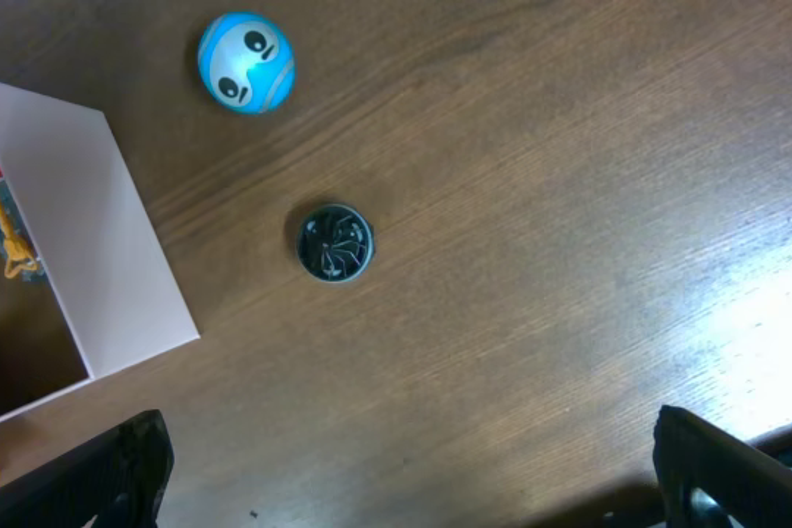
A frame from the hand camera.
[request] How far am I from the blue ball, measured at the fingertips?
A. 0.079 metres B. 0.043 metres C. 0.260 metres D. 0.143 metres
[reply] C. 0.260 metres
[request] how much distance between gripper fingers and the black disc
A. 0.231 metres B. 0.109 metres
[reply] A. 0.231 metres
